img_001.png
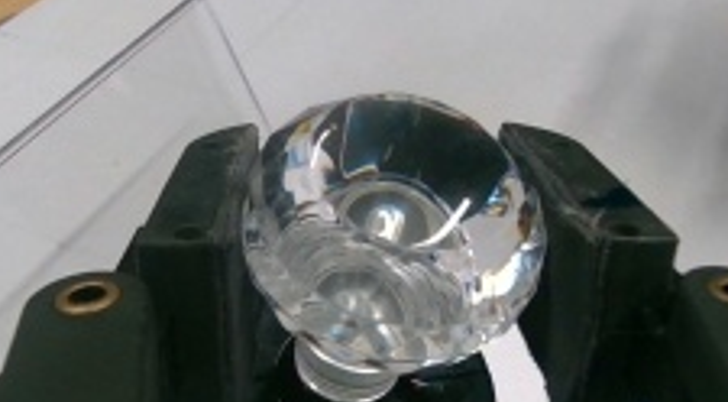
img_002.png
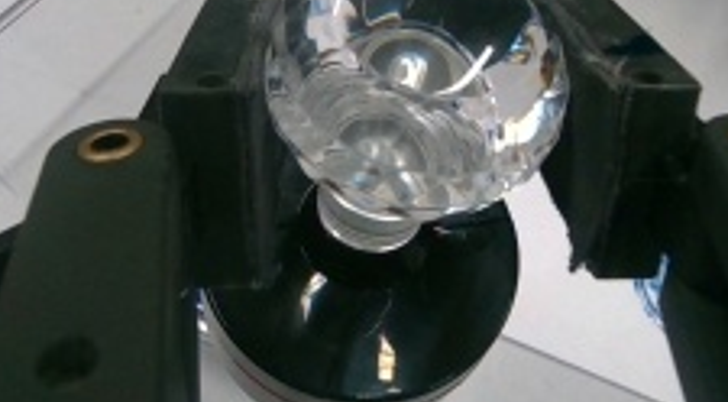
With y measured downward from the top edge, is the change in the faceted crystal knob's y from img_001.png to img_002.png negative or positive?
negative
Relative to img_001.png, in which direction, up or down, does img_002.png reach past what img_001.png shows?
down
